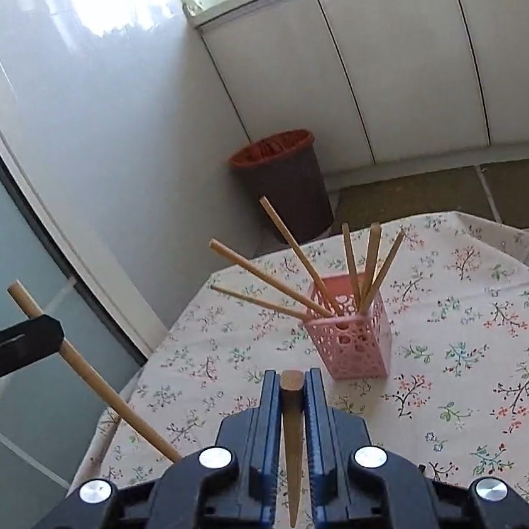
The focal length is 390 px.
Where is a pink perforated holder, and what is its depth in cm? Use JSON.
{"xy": [354, 345], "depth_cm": 39.9}
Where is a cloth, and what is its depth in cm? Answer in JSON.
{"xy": [493, 384], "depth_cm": 35.8}
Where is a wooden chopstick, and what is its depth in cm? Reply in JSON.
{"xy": [332, 305], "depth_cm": 43.7}
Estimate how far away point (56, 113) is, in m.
0.59
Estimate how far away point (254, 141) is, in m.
1.30
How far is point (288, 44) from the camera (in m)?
1.03
